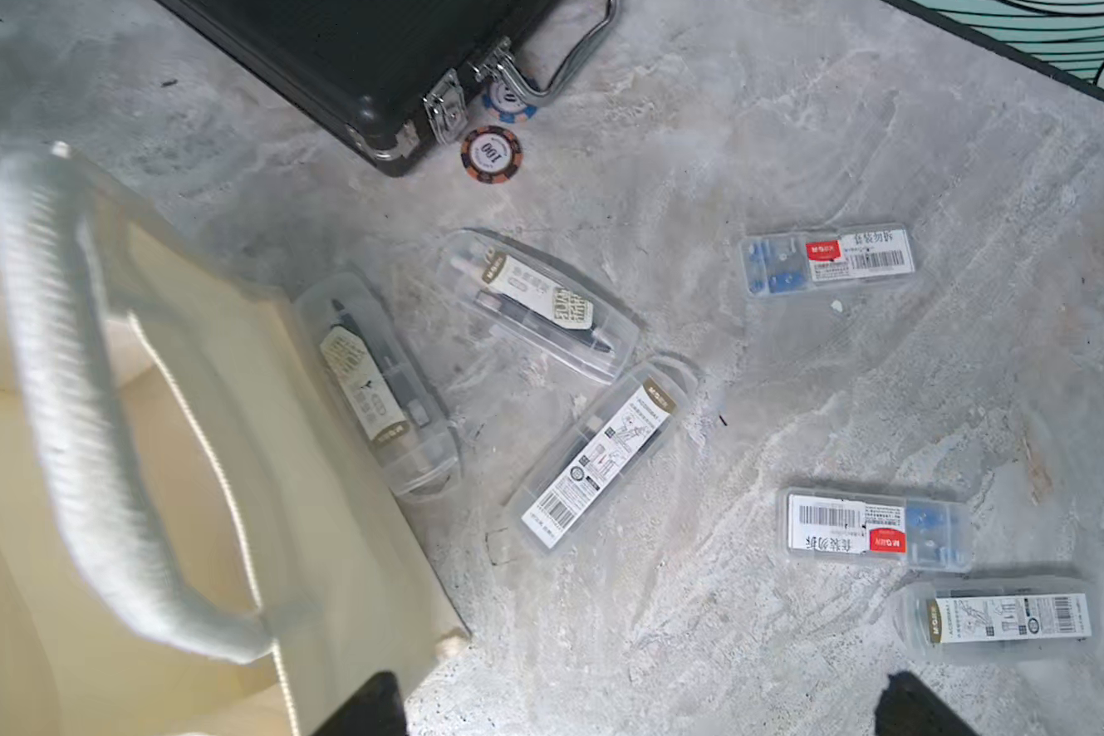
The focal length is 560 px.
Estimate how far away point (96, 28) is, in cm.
36.4
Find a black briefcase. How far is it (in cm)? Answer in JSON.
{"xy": [370, 0], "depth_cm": 32.5}
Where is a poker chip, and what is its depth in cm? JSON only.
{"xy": [492, 152], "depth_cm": 38.5}
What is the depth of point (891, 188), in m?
0.434
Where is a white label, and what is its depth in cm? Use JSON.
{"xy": [613, 446], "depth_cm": 34.1}
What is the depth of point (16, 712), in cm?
18.4
